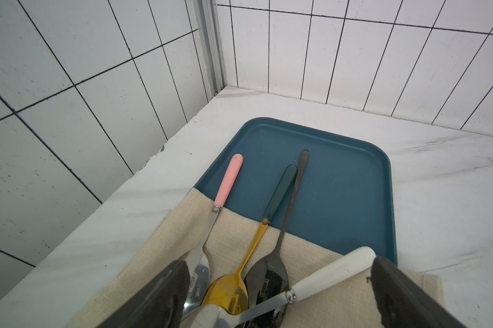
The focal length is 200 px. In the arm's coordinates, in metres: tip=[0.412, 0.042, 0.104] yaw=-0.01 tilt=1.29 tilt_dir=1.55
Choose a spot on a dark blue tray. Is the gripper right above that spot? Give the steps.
Dark blue tray: at (333, 177)
Going straight down, the gripper lands at: (266, 307)
Gap right in the image ≈ 0.092 m
Gap up in the image ≈ 0.149 m
Image right, in the arm's axes = (cos(yaw), sin(yaw)) = (cos(-0.01), sin(-0.01)) = (1.000, -0.010)
Image up, in the arm's axes = (-sin(yaw), cos(yaw)) = (0.010, 1.000)
Move = gap right * image right + gap up * image up = 0.092 * (1.000, -0.010) + 0.149 * (0.010, 1.000) = (0.093, 0.148) m
Goal = tip + move = (0.412, 0.042) + (0.093, 0.148) = (0.505, 0.190) m
Length of the move = sqrt(0.093^2 + 0.148^2) = 0.175 m
Lined up (within 0.02 m)? 0.175 >= 0.02, so no
